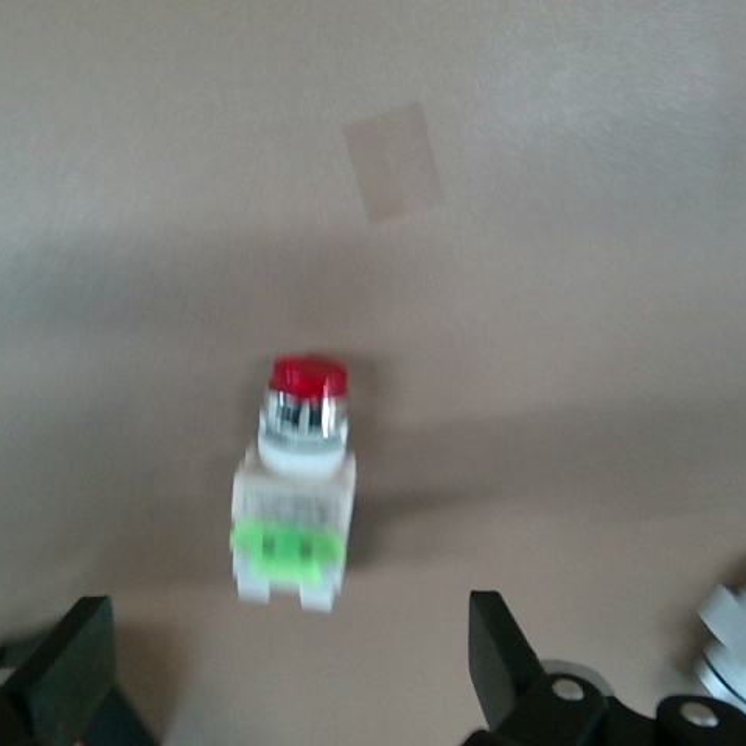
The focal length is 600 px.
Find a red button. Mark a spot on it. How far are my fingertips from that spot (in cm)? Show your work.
Where the fingertips would meet: at (295, 607), depth ~ 16.4 cm
Red button: at (294, 496), depth ~ 19.2 cm
Ahead = object depth - fingertip depth = 19.2 - 16.4 = 2.8 cm
Right of the fingertips ~ -0.2 cm
Down from the fingertips ~ -2.5 cm
Straight-line distance = sqrt(ahead**2 + right**2 + down**2) = sqrt(2.8**2 + (-0.2)**2 + (-2.5)**2) = 3.8 cm
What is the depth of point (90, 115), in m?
0.183
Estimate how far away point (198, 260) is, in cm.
19.5
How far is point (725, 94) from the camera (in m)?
0.171
